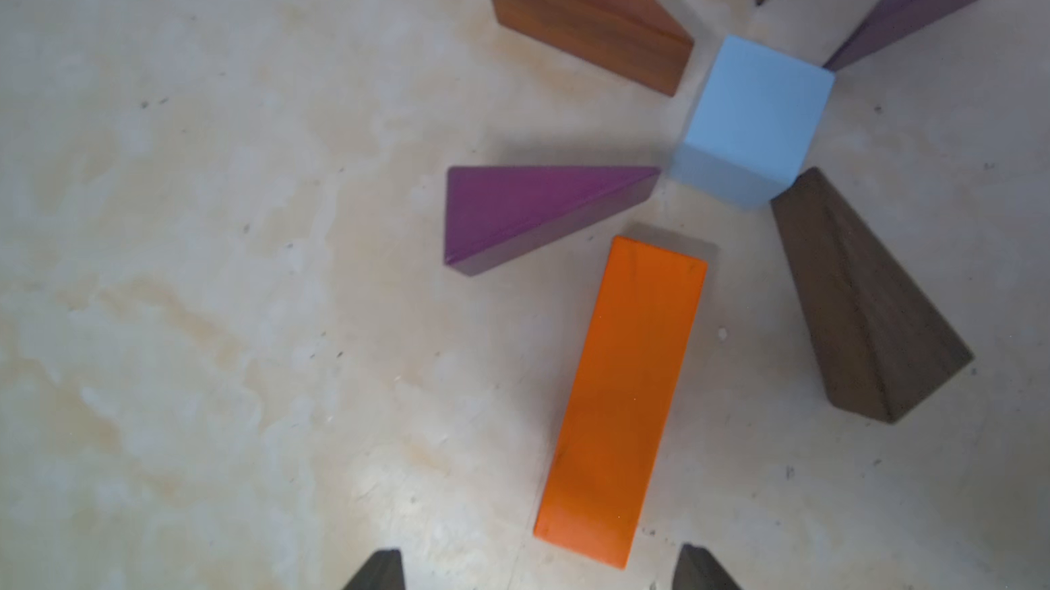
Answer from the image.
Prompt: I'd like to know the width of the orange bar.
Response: Close to 2.8 centimetres.

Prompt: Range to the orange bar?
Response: 13.4 centimetres.

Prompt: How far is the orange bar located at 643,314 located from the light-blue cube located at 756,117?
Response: That's roughly 5.8 centimetres.

